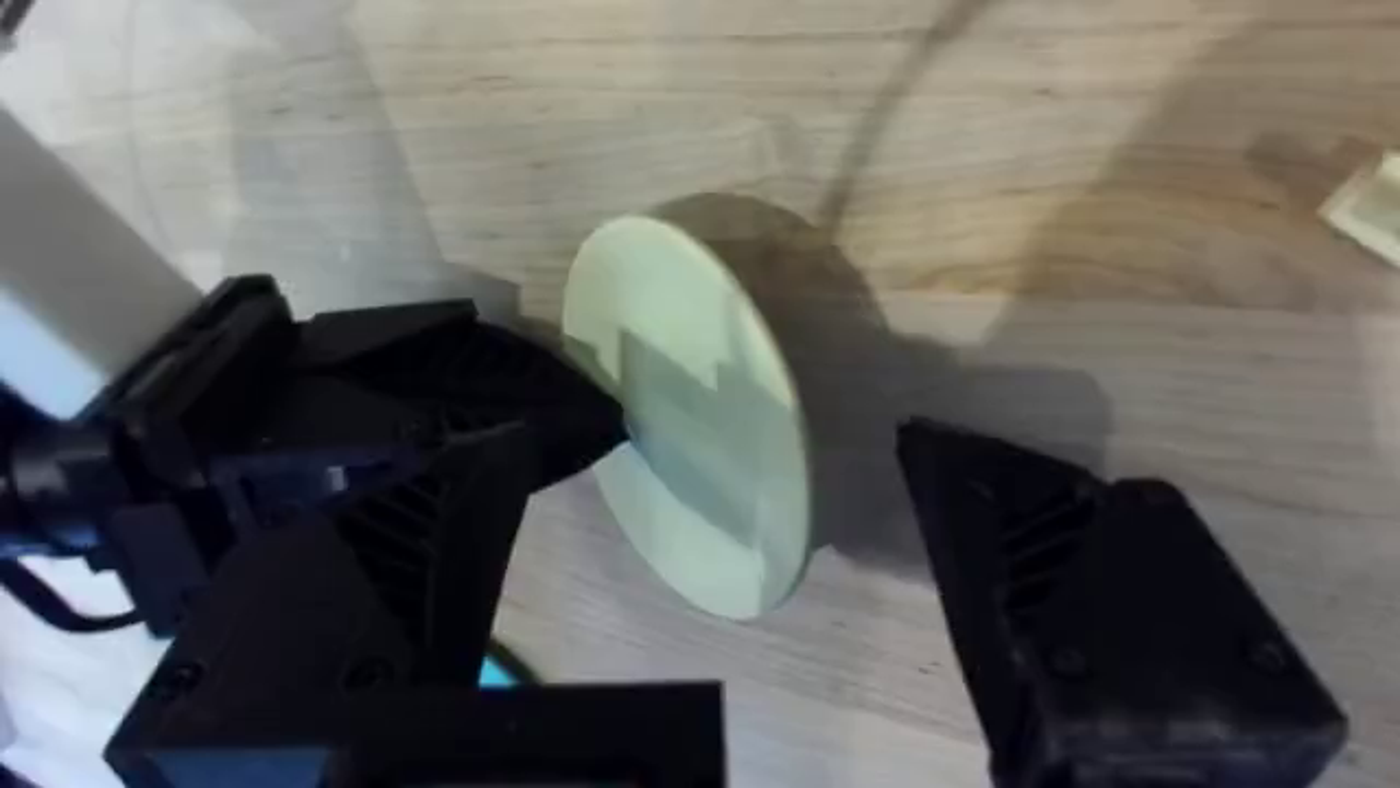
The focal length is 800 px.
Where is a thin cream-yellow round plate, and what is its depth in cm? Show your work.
Position in the image: (668, 338)
Opposite edges: (646, 217), (739, 617)
Apparent span = √((739 − 646)² + (617 − 217)²) = 411 px
Actual span ≈ 11.5 cm
Depth = focal length × actual span / apparent span = 800 × 11.5 / 411 = 22.4 cm
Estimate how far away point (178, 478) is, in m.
0.188
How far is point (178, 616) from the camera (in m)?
0.205
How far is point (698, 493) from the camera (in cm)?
22.9
